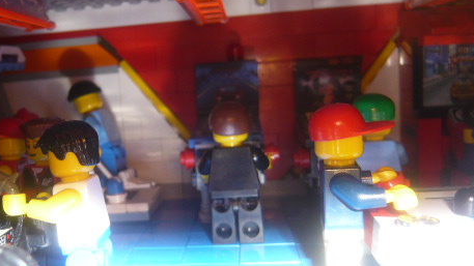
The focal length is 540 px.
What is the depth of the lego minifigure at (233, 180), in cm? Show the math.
Endpoints: (236, 101), (225, 243)
Physical size ≈ 4.5 cm
Size in pixels = √((236 - 225)² + (243 - 101)²) = 142 px
Distance from the camera = focal length · physical size / size in pixels = 540 · 4.5 / 142 = 17.1 cm
